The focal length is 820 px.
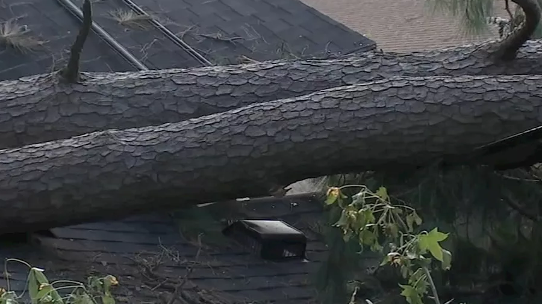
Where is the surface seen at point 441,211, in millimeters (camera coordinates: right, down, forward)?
(619, 216, 2973)

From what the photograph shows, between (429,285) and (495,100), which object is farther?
(495,100)

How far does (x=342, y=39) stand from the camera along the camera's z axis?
6.00m

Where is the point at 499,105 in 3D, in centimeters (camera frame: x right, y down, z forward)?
(79, -16, 282)

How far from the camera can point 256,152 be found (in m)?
2.79

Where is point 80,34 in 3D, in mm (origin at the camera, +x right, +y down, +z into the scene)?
(-676, -418, 2887)

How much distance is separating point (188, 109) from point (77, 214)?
723mm

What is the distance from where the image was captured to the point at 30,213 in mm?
2810

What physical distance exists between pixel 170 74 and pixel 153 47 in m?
1.86

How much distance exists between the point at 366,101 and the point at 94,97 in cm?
116

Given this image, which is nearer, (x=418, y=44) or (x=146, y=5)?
(x=146, y=5)

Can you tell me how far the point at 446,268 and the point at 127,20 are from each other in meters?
4.31

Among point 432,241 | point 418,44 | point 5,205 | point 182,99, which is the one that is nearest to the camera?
point 432,241

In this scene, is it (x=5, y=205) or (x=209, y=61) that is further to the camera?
(x=209, y=61)

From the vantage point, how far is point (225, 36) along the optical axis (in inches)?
224

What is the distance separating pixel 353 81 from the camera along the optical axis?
346 cm

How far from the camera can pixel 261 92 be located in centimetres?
339

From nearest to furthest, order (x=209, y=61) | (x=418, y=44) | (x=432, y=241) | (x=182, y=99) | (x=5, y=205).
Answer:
(x=432, y=241), (x=5, y=205), (x=182, y=99), (x=209, y=61), (x=418, y=44)

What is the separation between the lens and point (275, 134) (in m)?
2.81

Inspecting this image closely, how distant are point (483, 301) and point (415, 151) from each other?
0.73m

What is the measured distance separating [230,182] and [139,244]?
0.84 m

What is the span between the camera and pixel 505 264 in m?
3.16

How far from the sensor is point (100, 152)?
2.78 m
